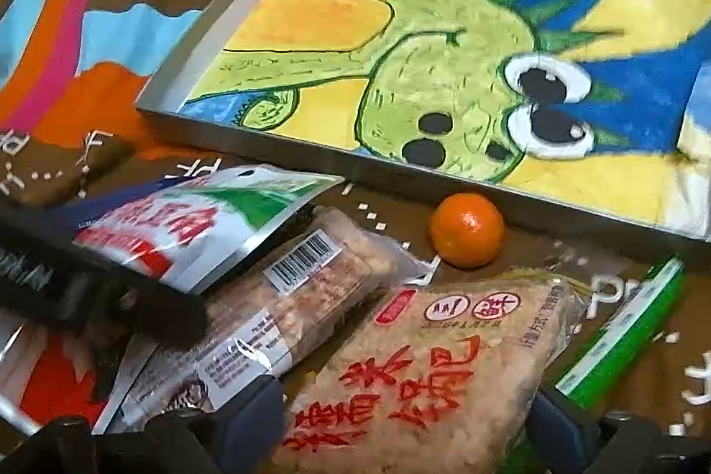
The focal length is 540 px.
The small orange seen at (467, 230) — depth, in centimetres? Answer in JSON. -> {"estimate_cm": 23.7}
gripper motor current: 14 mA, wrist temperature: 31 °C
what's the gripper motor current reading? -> 14 mA
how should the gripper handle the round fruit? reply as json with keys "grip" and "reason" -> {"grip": "gentle, around the sides", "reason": "it's soft and can bruise or roll away"}
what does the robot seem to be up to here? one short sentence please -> it seems to be reaching for one of the food packages on the table.
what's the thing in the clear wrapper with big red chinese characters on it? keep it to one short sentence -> it's a packaged block of crispy puffed rice snack.
